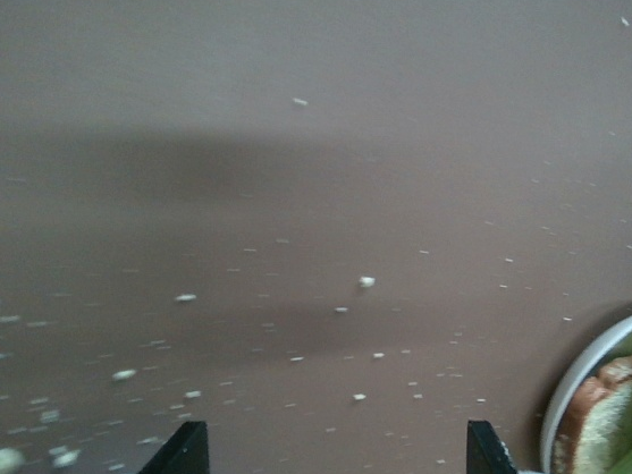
Measured only along the gripper's pointing direction, how far away from the fingertips is the bread slice at column 608, row 415? -> 5.4 in
Left or right: where is the bread slice at column 608, row 415 relative to the jaws? -> Right
